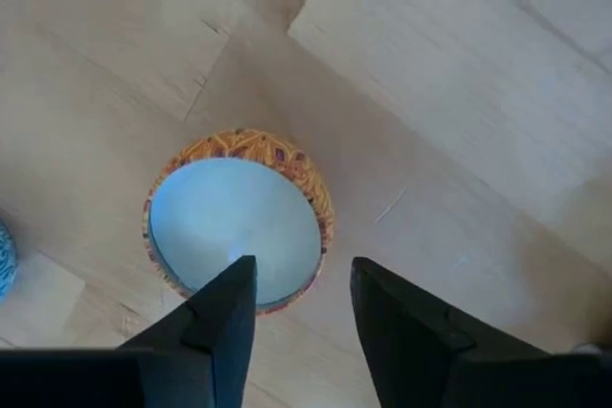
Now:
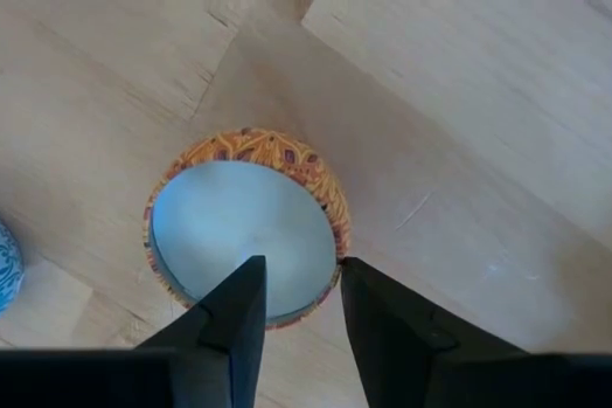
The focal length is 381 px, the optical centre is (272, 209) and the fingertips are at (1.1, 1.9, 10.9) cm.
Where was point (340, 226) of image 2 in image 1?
[325, 218]
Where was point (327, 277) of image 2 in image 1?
[312, 265]
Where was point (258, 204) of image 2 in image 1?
[250, 197]
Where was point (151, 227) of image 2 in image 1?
[149, 219]
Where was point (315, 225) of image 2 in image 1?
[302, 217]
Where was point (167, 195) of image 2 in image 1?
[165, 190]
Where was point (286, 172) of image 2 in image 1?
[277, 168]
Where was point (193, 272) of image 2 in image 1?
[187, 263]
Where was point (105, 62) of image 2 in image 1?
[104, 64]
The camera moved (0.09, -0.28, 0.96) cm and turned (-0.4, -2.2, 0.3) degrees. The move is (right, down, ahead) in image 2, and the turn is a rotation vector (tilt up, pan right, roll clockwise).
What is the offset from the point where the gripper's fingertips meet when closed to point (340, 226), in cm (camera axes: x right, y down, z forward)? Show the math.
In image 1: (325, 218)
Lens distortion: small
With the camera's turn undone = (325, 218) rotated by (0.4, 2.2, -0.3) degrees = (340, 215)
Parallax in y = 215 - 226 = -11 px
Pixels from centre = 215 - 209 = 6 px
Depth = (focal length * move down - pixels from centre * move ahead) / parallax = (381 * (-0.28) - 6 * 0.96) / (-11) = (-106.68 - 5.76) / (-11) = -112.44 / (-11) = 10.2 cm
Right of the camera = (x - centre x) * depth / focal length = (340 - 272) * 10.2 / 381 = 1.8 cm
Down from the camera = (y - centre y) * depth / focal length = (226 - 209) * 10.2 / 381 = 0.5 cm
Offset = (right, down, depth) - fingertips = (1.8, 0.5, 10.2) - (1.1, 1.9, 10.9) = (0.7, -1.4, -0.7) cm
Between the fingers? maybe
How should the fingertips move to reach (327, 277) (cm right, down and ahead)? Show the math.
In image 1: (312, 265)
Lens distortion: small
With the camera's turn undone = (312, 265) rotated by (0.4, 2.2, -0.3) degrees = (327, 262)
Parallax in y = 262 - 277 = -15 px
Pixels from centre = 262 - 209 = 53 px
Depth = (focal length * move down - pixels from centre * move ahead) / parallax = (381 * (-0.28) - 53 * 0.96) / (-15) = (-106.68 - 50.88) / (-15) = -157.56 / (-15) = 10.5 cm
Right of the camera = (x - centre x) * depth / focal length = (327 - 272) * 10.5 / 381 = 1.5 cm
Down from the camera = (y - centre y) * depth / focal length = (277 - 209) * 10.5 / 381 = 1.9 cm
Offset = (right, down, depth) - fingertips = (1.5, 1.9, 10.5) - (1.1, 1.9, 10.9) = (0.4, 0.0, -0.4) cm
Between the fingers? yes
